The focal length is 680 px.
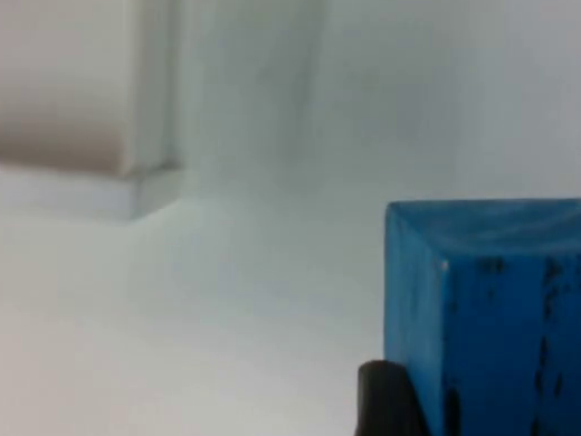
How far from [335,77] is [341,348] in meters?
0.102

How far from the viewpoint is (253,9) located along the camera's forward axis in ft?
0.839

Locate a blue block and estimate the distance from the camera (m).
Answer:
(524, 331), 0.082 m

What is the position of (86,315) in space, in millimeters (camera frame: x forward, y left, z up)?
(256, 77, -37)

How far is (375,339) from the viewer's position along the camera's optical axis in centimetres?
25.5

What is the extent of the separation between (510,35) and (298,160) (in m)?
0.090

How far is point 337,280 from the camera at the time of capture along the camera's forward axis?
10.06 inches

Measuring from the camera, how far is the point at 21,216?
256mm

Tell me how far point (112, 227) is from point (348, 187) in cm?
9.0

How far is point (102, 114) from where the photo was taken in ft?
0.840

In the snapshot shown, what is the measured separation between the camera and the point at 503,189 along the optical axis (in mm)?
255

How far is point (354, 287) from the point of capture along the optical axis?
0.255 metres

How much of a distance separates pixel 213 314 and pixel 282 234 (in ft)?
0.131

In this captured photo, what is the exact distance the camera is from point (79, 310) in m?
0.256

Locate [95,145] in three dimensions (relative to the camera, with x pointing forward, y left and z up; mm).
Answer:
(256, 73, 27)
